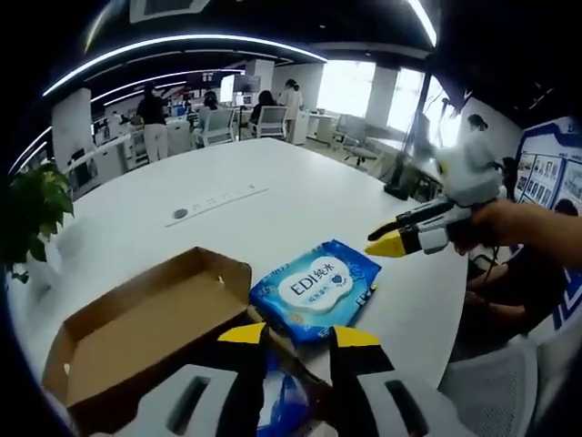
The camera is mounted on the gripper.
Find the distance between the white desk near (273, 209) and the camera. Measure in centimetres. -> 44.4 cm
Find the distance between point (289, 130) and the camera. Measure in centimetres. -> 330.8 cm
Find the distance between point (245, 142) and the camera. Measure in centimetres. -> 92.5 cm
Find the distance between point (222, 215) and the camera. Measure in centimetres. -> 40.6 cm
Find the distance between point (265, 335) and the camera. Measure in centimetres. -> 9.9 cm
Find the distance between point (256, 99) and the camera. Measure in centimetres. -> 282.9 cm
Which has the larger depth value, point (436, 224) or point (223, 154)? -> point (223, 154)
